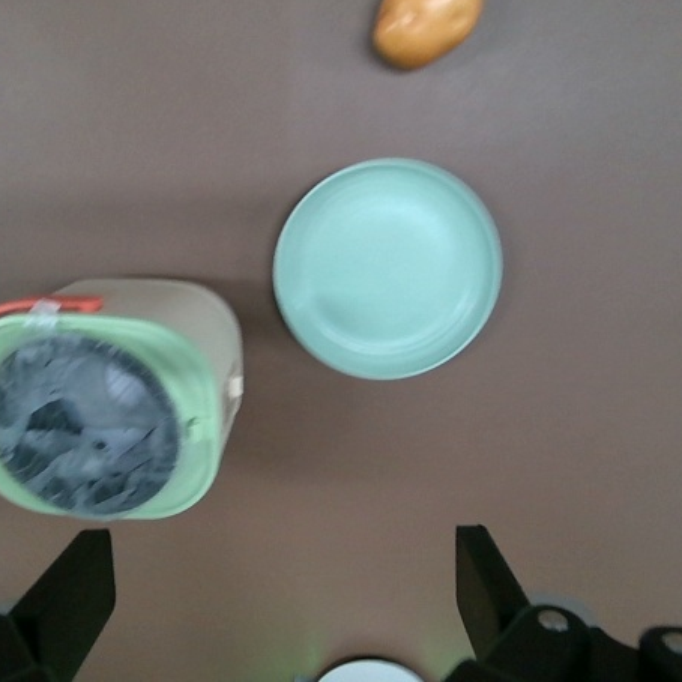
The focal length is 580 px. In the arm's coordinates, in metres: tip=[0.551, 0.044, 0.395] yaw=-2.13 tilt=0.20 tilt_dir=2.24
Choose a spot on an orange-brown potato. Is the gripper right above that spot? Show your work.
Orange-brown potato: pixel (431, 11)
Going straight down, the gripper lands at: (344, 248)
Error right in the image ≈ 0.069 m
Error up in the image ≈ 0.186 m
Image right, in the arm's axes = (cos(yaw), sin(yaw)) = (cos(-2.13), sin(-2.13)) = (-0.531, -0.848)
Image up, in the arm's axes = (-sin(yaw), cos(yaw)) = (0.848, -0.531)
Move = error right × image right + error up × image up = 0.069 × (-0.531, -0.848) + 0.186 × (0.848, -0.531) = (0.121, -0.157) m
Target = tip + move = (0.551, 0.044) + (0.121, -0.157) = (0.672, -0.113) m
Length of the move = √(0.121² + (-0.157)²) = 0.198 m
Lined up (within 0.02 m)? 0.198 ≥ 0.02, so no
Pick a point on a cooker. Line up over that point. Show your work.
Cooker: pixel (162, 323)
Going straight down, the gripper lands at: (344, 248)
Error right in the image ≈ -0.123 m
Error up in the image ≈ -0.024 m
Image right, in the arm's axes = (cos(yaw), sin(yaw)) = (cos(-2.13), sin(-2.13)) = (-0.531, -0.848)
Image up, in the arm's axes = (-sin(yaw), cos(yaw)) = (0.848, -0.531)
Move = error right × image right + error up × image up = -0.123 × (-0.531, -0.848) + (-0.024) × (0.848, -0.531) = (0.045, 0.117) m
Target = tip + move = (0.551, 0.044) + (0.045, 0.117) = (0.596, 0.161) m
Length of the move = √(0.045² + 0.117²) = 0.125 m
Lined up to begin with (within 0.02 m)? 0.125 ≥ 0.02, so no
